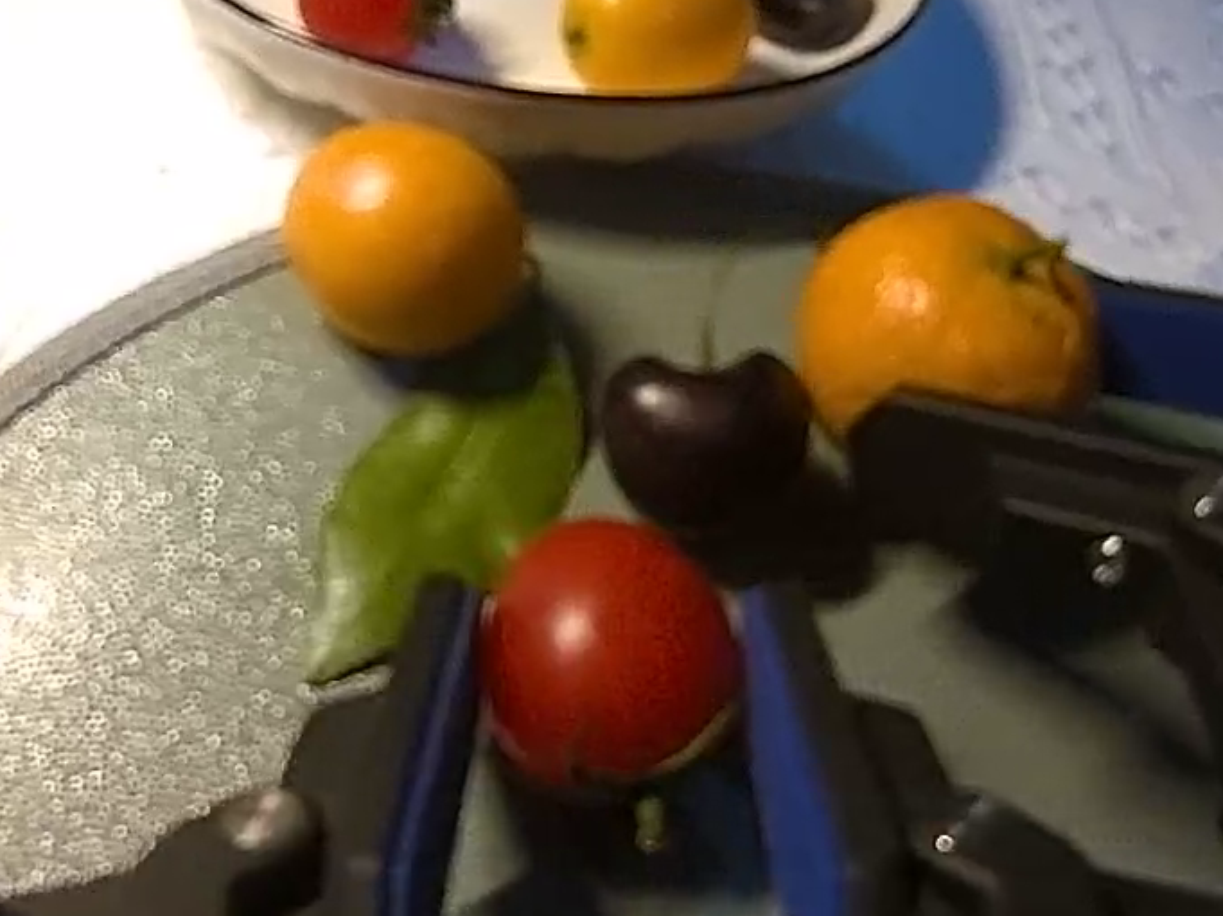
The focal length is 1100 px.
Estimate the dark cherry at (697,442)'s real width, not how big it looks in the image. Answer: 2.6 centimetres.
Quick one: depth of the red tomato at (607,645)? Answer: 11.1 centimetres.
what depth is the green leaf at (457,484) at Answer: 15.0 centimetres.
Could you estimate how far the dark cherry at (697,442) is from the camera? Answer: 13.6 centimetres.
